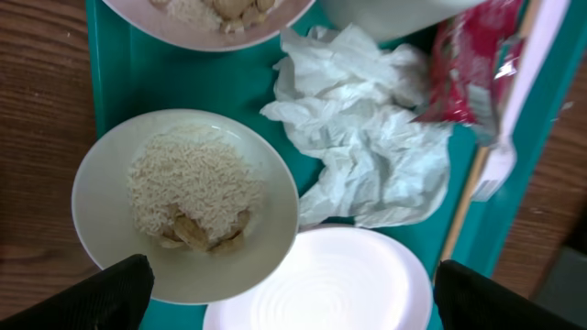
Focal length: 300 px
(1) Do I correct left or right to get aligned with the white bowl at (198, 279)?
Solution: left
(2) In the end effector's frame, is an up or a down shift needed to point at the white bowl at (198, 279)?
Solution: down
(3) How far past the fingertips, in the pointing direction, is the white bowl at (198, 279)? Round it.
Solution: about 7 centimeters
